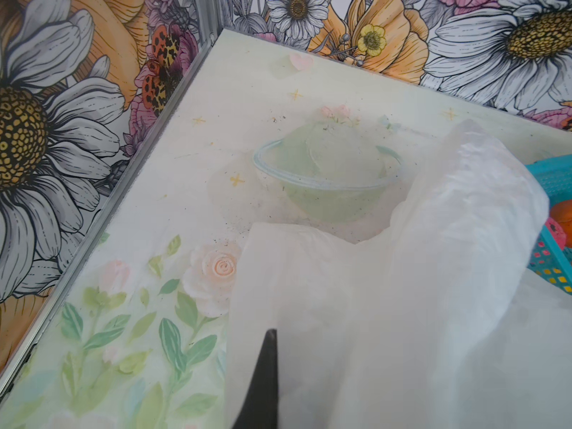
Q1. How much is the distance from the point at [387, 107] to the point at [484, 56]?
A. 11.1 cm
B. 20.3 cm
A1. B

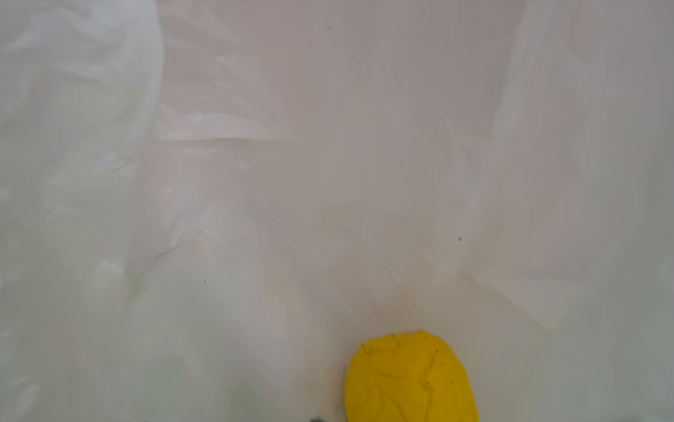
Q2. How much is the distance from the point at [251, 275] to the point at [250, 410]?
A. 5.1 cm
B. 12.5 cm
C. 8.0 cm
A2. C

